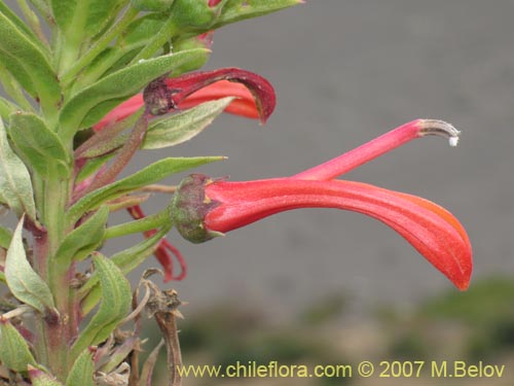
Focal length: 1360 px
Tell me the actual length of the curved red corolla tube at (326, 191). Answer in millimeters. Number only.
36
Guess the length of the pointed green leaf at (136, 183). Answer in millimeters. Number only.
21
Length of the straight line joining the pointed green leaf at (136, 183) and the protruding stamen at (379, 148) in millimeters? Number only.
33
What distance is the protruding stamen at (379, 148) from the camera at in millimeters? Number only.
182
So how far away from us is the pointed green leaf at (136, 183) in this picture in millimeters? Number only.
176
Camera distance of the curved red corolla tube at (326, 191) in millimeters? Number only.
176
